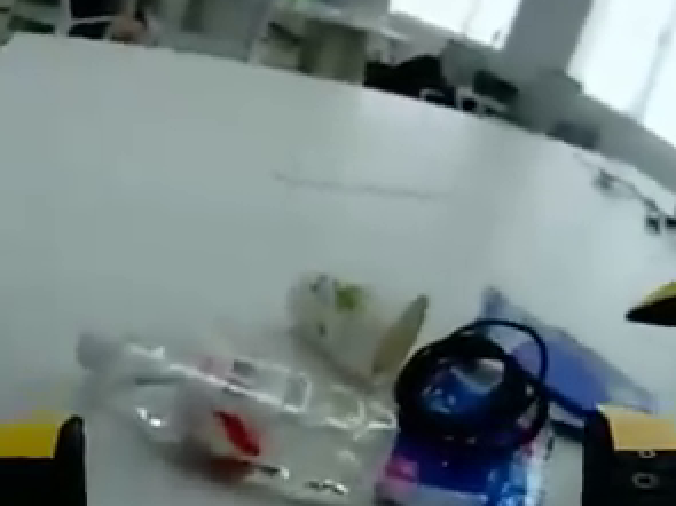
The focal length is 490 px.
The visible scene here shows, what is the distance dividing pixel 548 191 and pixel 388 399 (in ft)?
2.575

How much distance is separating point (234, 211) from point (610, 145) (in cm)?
264.8

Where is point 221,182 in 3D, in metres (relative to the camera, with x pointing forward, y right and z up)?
(0.522, -0.128, 0.077)

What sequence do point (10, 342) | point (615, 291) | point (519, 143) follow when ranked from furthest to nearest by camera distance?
1. point (519, 143)
2. point (615, 291)
3. point (10, 342)

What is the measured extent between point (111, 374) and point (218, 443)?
84mm

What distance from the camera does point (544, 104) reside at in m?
2.205

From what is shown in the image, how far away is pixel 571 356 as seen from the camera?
422mm

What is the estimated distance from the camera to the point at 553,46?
2.791 meters

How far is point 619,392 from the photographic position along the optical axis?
395 millimetres

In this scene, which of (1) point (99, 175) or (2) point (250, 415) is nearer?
(2) point (250, 415)

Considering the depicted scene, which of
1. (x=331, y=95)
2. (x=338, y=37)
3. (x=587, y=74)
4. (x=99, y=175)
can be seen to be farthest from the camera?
(x=338, y=37)

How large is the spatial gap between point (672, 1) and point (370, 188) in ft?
8.690

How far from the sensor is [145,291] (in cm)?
34.0

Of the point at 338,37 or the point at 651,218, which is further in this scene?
the point at 338,37

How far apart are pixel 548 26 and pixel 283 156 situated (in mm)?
2984

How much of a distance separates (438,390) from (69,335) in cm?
25.8

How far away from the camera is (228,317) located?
351mm

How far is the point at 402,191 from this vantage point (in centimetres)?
67.4

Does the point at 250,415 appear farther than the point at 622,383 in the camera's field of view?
No

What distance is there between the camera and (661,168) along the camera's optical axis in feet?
7.125

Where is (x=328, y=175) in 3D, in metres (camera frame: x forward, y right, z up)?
(0.633, -0.012, 0.102)

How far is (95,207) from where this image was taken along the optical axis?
0.403 metres

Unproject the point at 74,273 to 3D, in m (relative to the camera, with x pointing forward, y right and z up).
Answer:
(0.326, -0.196, -0.018)
